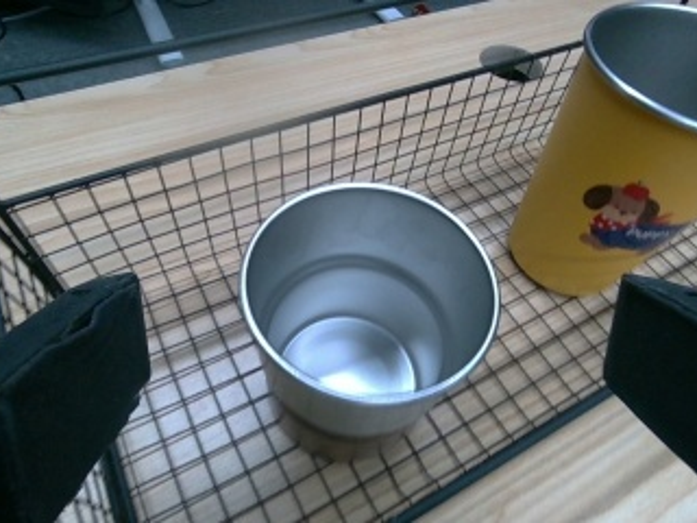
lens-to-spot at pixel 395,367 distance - 21.1 cm
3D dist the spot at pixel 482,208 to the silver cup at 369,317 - 10.9 cm
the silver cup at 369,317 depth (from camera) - 21.9 cm
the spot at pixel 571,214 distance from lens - 20.6 cm
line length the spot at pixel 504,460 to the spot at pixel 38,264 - 19.8 cm
